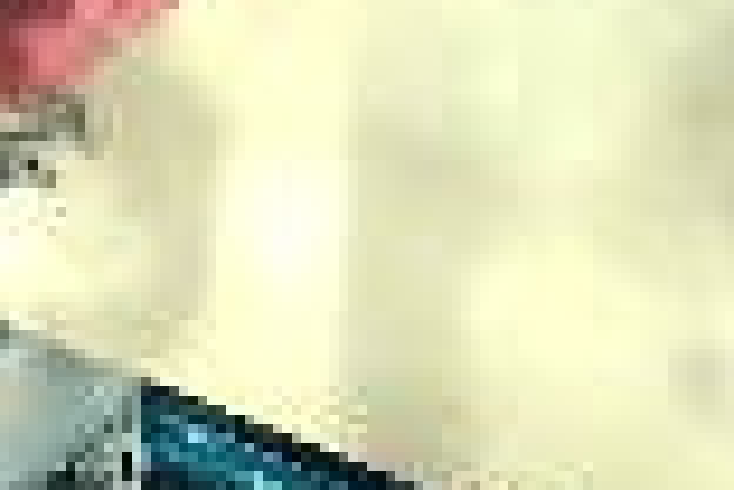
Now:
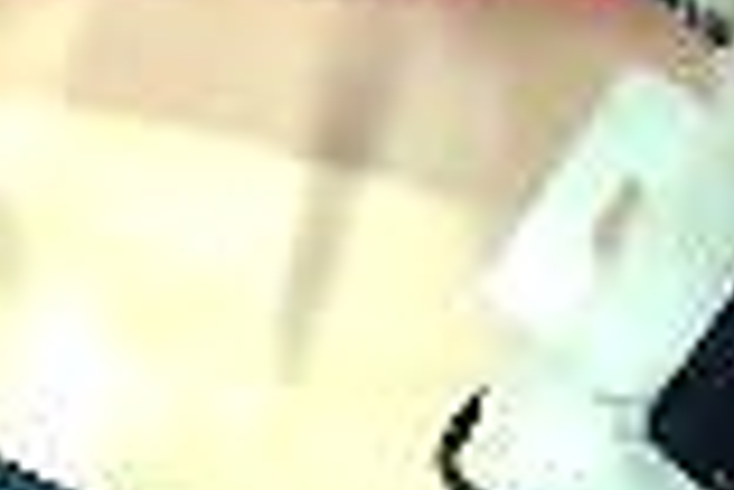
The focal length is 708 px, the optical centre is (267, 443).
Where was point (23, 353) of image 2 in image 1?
[287, 346]
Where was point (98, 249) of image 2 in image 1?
[357, 272]
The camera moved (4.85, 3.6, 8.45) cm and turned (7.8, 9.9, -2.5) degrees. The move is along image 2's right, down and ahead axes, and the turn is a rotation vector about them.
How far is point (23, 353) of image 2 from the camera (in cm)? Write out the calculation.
In image 1: (287, 346)
Lens distortion: too large to triangulate
Estimated depth ~ 28.4 cm
